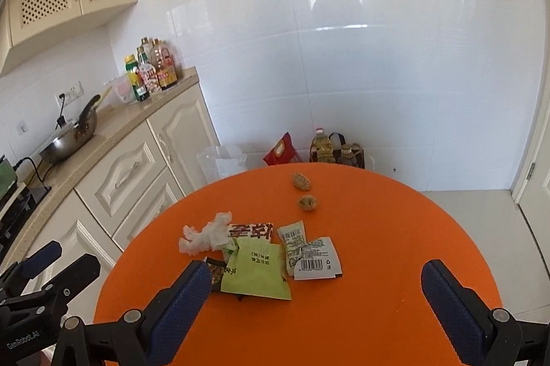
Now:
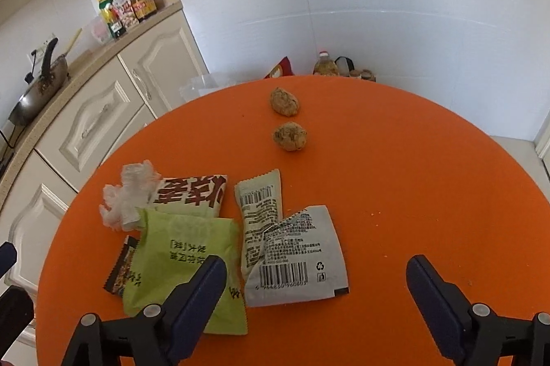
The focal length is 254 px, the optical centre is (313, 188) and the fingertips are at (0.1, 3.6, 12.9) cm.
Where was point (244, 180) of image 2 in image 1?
[283, 226]
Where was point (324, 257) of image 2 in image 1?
[329, 259]
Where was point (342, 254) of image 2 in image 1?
[338, 259]
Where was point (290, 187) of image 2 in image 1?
[310, 229]
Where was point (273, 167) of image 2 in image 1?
[299, 219]
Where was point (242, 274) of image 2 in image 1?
[287, 270]
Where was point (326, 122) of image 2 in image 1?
[327, 194]
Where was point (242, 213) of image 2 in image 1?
[284, 242]
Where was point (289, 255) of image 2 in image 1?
[314, 256]
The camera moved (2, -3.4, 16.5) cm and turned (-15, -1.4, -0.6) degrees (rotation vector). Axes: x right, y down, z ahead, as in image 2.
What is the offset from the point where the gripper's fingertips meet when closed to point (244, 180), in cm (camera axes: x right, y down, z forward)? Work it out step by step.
In image 1: (283, 226)
Lens distortion: small
With the camera's turn undone = (283, 226) rotated by (15, 1.4, 0.6) degrees = (289, 159)
Disparity in x = 289 − 244 = 45 px
Pixels from centre = 289 − 313 = -24 px
Depth = (focal length × move right − pixels from centre × move ahead) ÷ disparity = (254 × 2 − (-24) × 16.5) ÷ 45 = (508 − (-396)) ÷ 45 = 904 ÷ 45 = 20.1 cm
Right of the camera ≈ -5.6 cm
Down from the camera ≈ -0.7 cm
Offset = (right, down, depth) − fingertips = (-5.6, -0.7, 20.1) − (0.1, 3.6, 12.9) = (-5.7, -4.3, 7.2) cm
Would the fingertips close on that exact spot? no
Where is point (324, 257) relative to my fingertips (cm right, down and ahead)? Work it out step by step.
In image 1: (329, 259)
Lens distortion: small
With the camera's turn undone = (329, 259) rotated by (15, 1.4, 0.6) degrees = (334, 191)
Disparity in y = 191 − 257 = -66 px
Pixels from centre = 191 − 188 = 3 px
Depth = (focal length × move down − pixels from centre × move ahead) ÷ disparity = (254 × (-3.4) − 3 × 16.5) ÷ (-66) = (-863.6 − 49.5) ÷ (-66) = -913.1 ÷ (-66) = 13.8 cm
Right of the camera ≈ 0.6 cm
Down from the camera ≈ 3.9 cm
Offset = (right, down, depth) − fingertips = (0.6, 3.9, 13.8) − (0.1, 3.6, 12.9) = (0.5, 0.3, 0.9) cm
Would the fingertips close on that exact spot? maybe
